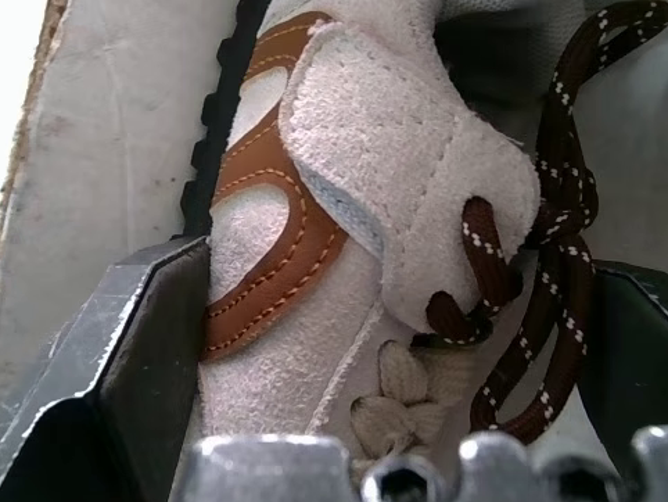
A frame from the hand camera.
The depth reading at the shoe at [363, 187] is 7.7 cm.
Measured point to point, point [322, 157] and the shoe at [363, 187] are 0.7 cm apart.
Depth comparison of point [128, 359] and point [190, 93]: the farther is point [190, 93].
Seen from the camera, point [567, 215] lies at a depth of 8.6 cm.
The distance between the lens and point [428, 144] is 7.9 cm.
